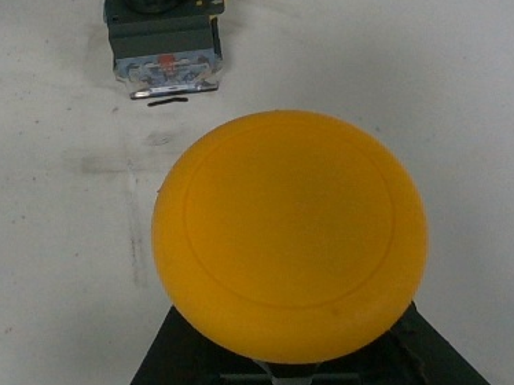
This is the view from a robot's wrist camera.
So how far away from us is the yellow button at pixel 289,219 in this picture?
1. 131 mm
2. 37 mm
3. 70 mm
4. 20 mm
3. 70 mm
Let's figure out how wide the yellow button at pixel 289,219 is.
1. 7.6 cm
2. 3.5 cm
2. 3.5 cm
